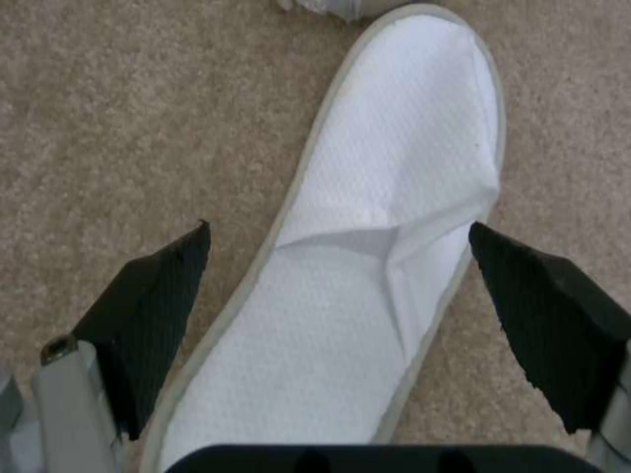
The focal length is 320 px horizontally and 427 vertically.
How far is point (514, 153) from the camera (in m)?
0.220
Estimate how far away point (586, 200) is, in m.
0.219
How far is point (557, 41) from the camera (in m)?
0.261
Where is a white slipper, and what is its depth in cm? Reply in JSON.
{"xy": [309, 359], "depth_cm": 14.1}
